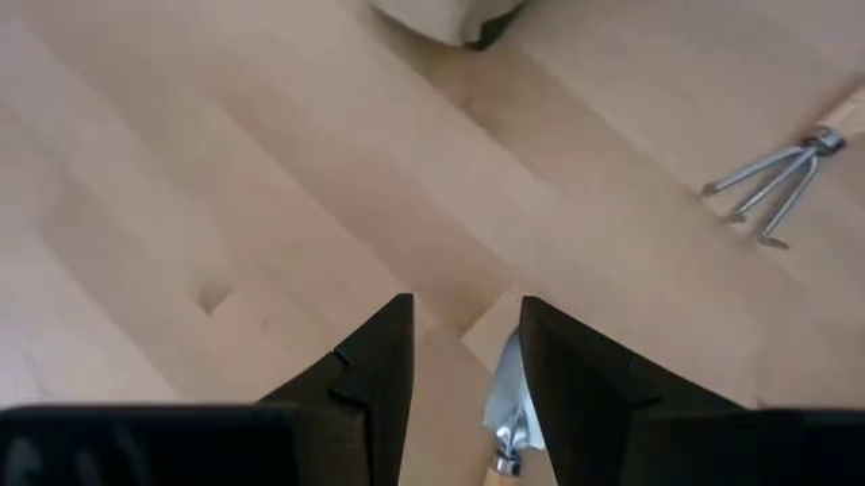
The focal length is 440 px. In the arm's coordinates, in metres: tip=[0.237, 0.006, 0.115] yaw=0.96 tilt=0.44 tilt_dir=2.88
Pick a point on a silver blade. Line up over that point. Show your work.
Silver blade: pixel (510, 392)
Spot straight below the gripper: (487, 288)
Offset right in the image ≈ 0.011 m
Offset up in the image ≈ -0.054 m
Image right, in the arm's axes = (cos(yaw), sin(yaw)) = (cos(0.96), sin(0.96)) = (0.574, 0.819)
Image up, in the arm's axes = (-sin(yaw), cos(yaw)) = (-0.819, 0.574)
Move = offset right · image right + offset up · image up = 0.011 · (0.574, 0.819) + (-0.054) · (-0.819, 0.574) = (0.051, -0.022) m
New position = tip + move = (0.237, 0.006) + (0.051, -0.022) = (0.288, -0.016) m
Length of the move = √(0.051² + (-0.022)²) = 0.056 m
Already lined up (within 0.02 m)? 0.056 ≥ 0.02, so no
